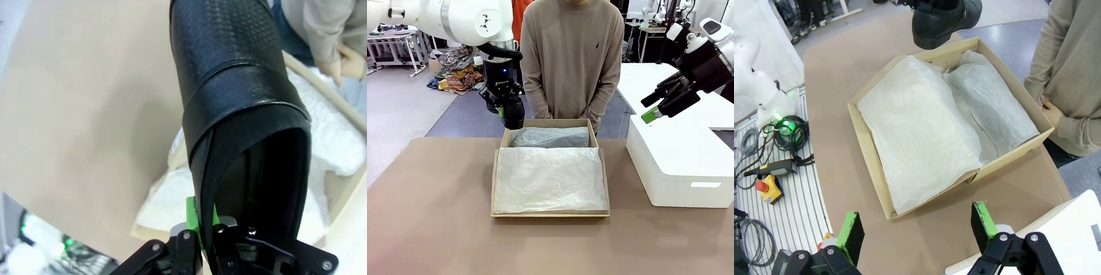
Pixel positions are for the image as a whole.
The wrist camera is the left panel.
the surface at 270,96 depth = 8.6 cm.
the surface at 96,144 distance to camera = 38.5 cm.
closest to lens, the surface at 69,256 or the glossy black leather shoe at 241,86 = The glossy black leather shoe at 241,86.
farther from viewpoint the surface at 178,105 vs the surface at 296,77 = The surface at 178,105.
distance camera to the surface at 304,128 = 9.2 cm.
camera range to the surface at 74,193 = 41.6 cm.
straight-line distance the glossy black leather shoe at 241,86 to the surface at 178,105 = 28.0 cm.
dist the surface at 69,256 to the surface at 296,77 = 78.5 cm.
